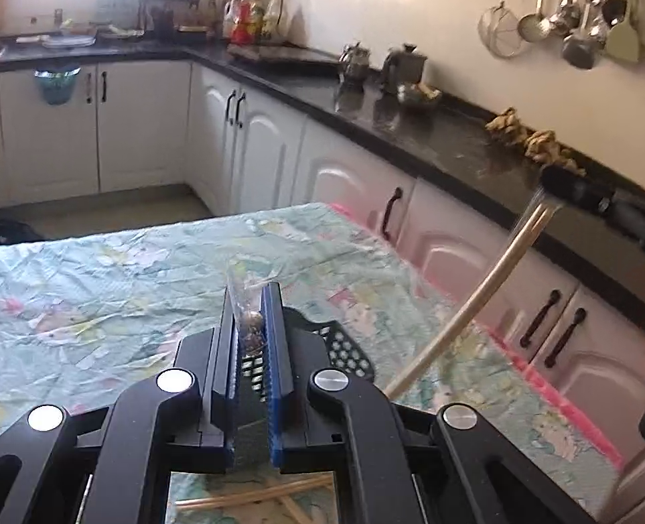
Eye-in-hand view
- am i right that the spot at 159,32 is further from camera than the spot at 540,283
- yes
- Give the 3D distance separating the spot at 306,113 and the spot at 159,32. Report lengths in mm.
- about 1211 millimetres
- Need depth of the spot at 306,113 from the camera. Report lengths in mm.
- about 1036 millimetres
